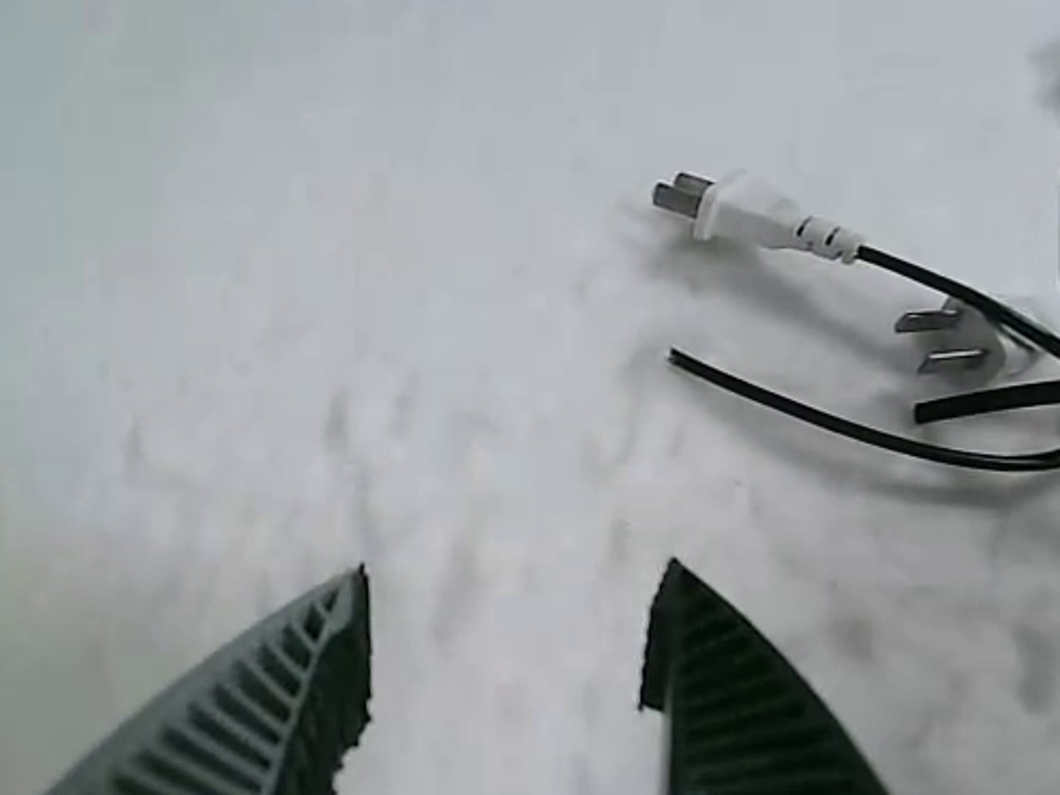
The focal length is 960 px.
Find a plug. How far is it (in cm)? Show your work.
Location: (737, 208)
Opposite edges: (653, 196), (835, 223)
Size in the image = √((835 − 653)² + (223 − 196)²) = 184 px
True size ≈ 4.6 cm
Depth = focal length × true size ÷ size in the image = 960 × 4.6 ÷ 184 = 24.0 cm
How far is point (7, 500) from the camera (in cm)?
23.6
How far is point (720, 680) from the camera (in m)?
0.10
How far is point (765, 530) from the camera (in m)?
0.21
